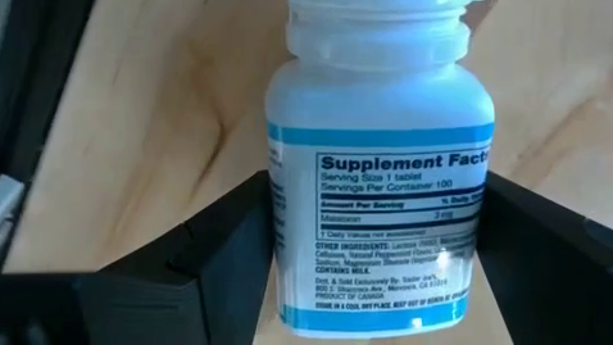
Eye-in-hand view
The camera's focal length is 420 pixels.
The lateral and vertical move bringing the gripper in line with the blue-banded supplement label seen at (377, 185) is 0.3 cm to the left and 1.5 cm up.
